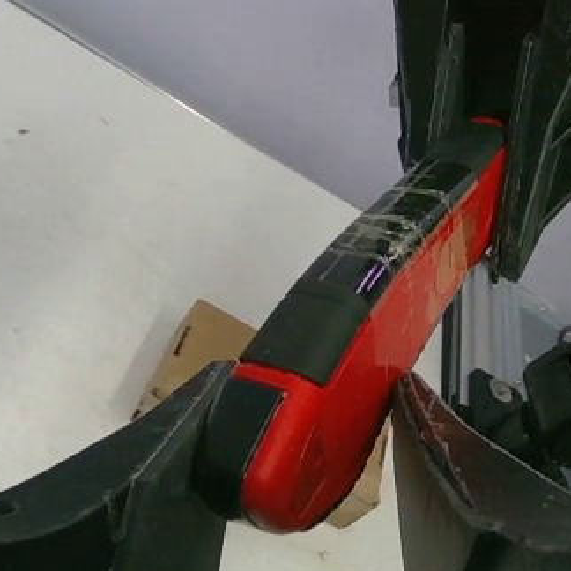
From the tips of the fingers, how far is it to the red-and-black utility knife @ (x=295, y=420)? ~1.6 inches
